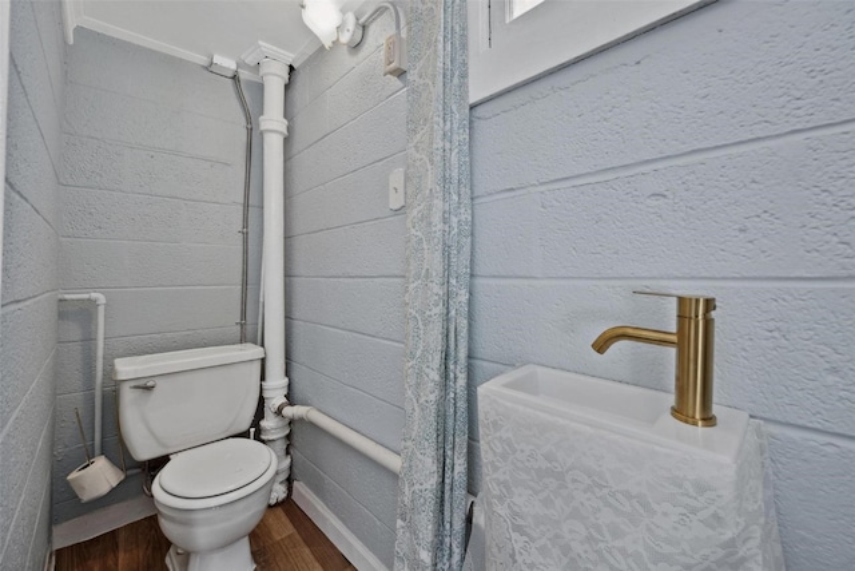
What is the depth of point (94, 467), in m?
1.258
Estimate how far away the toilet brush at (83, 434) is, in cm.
136.4
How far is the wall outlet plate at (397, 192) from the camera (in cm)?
110.6
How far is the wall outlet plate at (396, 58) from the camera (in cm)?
107.0
